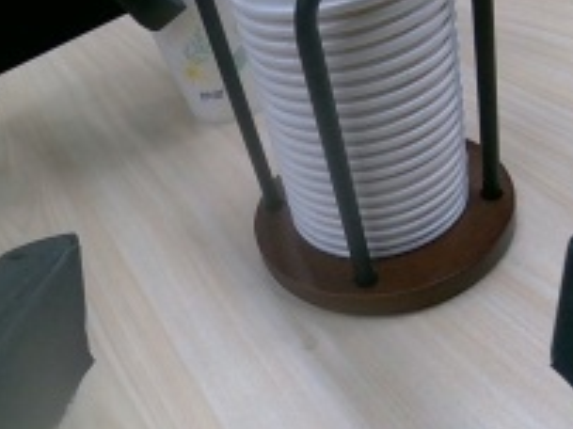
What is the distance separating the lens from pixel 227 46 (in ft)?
0.738

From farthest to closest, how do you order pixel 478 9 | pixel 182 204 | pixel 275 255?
pixel 182 204 > pixel 275 255 > pixel 478 9

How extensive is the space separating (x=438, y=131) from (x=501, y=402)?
3.51 inches

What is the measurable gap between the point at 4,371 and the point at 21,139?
1.240 ft

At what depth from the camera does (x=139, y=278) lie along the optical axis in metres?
0.274

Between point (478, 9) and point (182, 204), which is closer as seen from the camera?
point (478, 9)

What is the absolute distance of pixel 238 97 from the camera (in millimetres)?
236

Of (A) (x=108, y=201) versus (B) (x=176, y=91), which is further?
(B) (x=176, y=91)

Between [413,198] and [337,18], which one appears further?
[413,198]

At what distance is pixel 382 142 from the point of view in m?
0.201

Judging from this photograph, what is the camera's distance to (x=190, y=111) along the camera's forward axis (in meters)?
0.378

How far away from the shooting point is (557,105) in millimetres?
294

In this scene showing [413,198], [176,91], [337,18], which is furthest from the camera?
[176,91]

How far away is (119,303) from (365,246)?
116 mm

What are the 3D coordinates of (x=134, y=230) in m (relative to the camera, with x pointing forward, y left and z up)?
(0.302, 0.076, -0.008)

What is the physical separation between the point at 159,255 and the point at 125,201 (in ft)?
0.174

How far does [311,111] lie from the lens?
0.196 m

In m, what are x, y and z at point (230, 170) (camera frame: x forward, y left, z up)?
(0.320, 0.030, 0.023)

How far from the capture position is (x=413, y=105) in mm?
196

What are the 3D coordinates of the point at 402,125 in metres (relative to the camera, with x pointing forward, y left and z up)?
(0.198, -0.037, 0.028)

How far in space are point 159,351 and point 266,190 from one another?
0.080 m

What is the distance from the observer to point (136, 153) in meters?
0.357

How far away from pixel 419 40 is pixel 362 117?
0.028 meters
